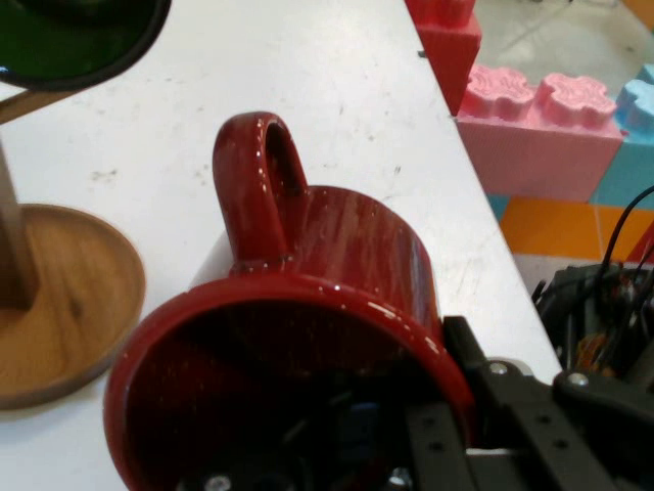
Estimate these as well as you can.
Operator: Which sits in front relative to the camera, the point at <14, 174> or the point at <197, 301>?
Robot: The point at <197, 301>.
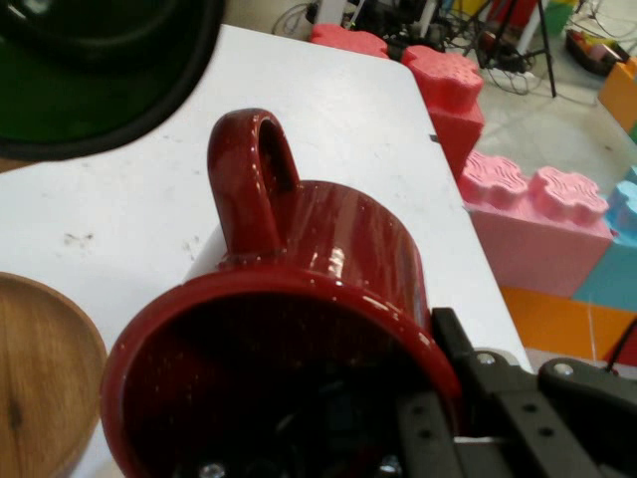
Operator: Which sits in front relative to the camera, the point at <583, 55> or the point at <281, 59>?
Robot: The point at <281, 59>.
